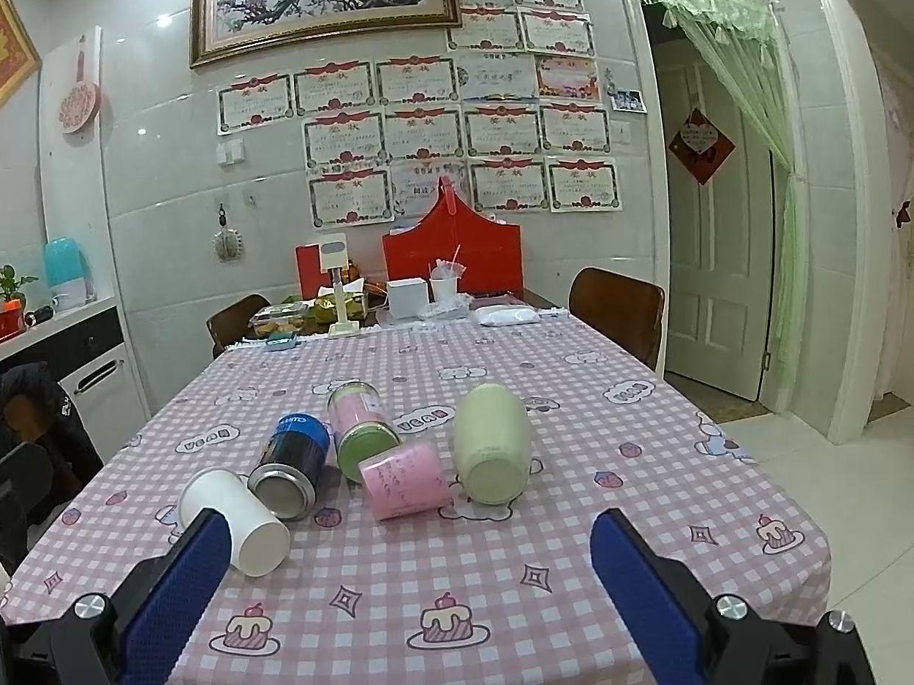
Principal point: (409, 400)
Using a camera-centered coordinate system with x right, y down, z forward, where is the doorway, in mm?
(1654, -674, 1977)
